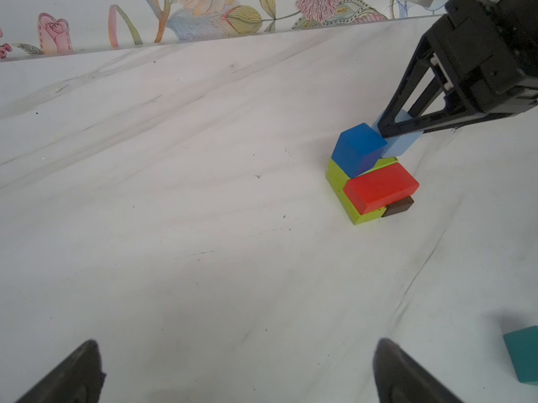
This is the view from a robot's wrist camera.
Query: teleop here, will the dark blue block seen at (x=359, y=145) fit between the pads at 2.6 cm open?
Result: no
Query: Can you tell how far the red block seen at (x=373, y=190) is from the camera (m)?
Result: 0.254 m
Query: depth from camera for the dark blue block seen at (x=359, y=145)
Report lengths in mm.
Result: 242 mm
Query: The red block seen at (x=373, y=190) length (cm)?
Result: 6.2 cm
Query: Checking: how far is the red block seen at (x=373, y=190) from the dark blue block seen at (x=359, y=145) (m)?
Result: 0.042 m
